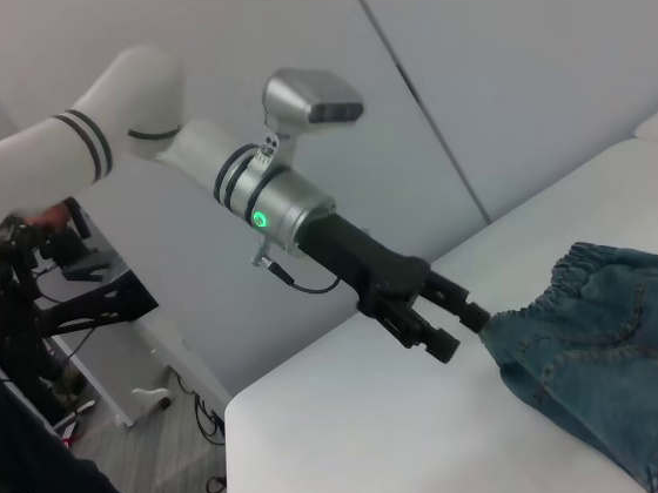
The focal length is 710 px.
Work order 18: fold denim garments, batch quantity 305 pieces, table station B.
How far from the camera would you say the black equipment stand located at 22,318 is? Give it in mm. A rough figure will do.
Approx. 1567 millimeters.
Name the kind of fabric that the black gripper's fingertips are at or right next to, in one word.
Denim
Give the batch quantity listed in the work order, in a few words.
305 pieces
Which of the spot at pixel 512,188 and the spot at pixel 369,379 is the camera farther from?
The spot at pixel 512,188.
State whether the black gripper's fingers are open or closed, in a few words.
Open, with a gap between them
Please tell me the depth of the spot at pixel 568,41 as seen from the camera. Give it in mm. A rough figure will do.
Approx. 876 millimeters.
Estimate how far from the lens the spot at pixel 551,150 is. Give it in mm. A rough figure will do.
Approx. 909 millimeters.
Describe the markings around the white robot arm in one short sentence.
Dark bands ring the arm near its joints.
